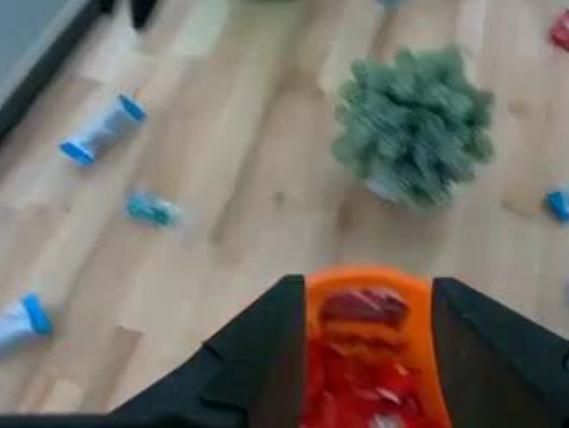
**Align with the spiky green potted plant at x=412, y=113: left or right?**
right

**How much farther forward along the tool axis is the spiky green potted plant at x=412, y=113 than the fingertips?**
0.356m

